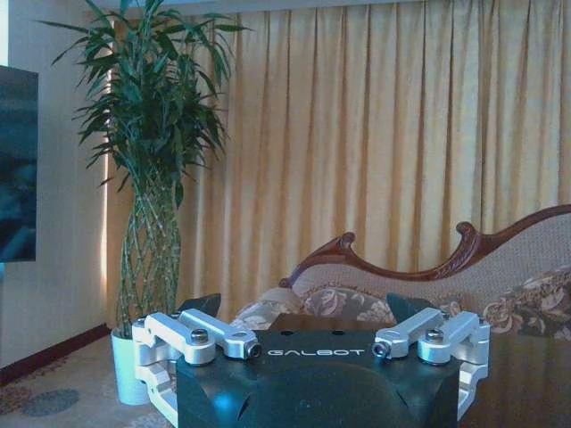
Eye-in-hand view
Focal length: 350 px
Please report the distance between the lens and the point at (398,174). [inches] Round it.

88

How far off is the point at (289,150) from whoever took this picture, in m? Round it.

2.37

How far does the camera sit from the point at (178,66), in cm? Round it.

184

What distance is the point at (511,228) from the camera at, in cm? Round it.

167

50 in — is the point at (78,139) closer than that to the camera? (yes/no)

No.

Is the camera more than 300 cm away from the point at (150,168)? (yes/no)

No.

